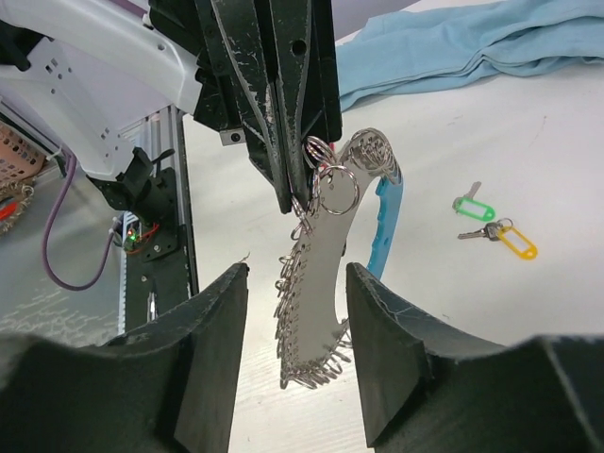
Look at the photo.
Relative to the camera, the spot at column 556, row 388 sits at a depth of 1.3 inches.
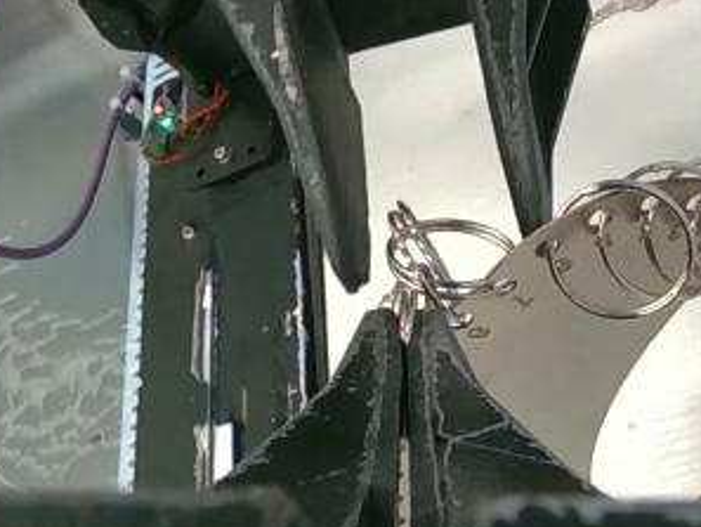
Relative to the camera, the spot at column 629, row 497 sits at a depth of 15.7 inches.
